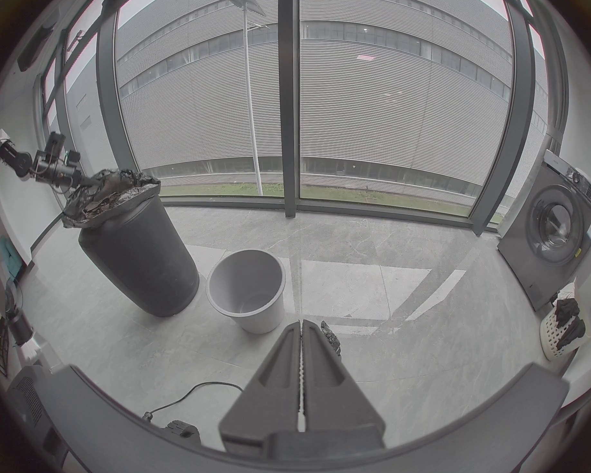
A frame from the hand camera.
| the spot at column 425, row 132 depth from viewpoint | 0.68m |
| sensor-to-spot at column 321, row 172 distance | 0.98m |
| depth of the spot at column 365, row 377 | 0.41m |
| the spot at column 231, row 326 camera depth | 0.56m |
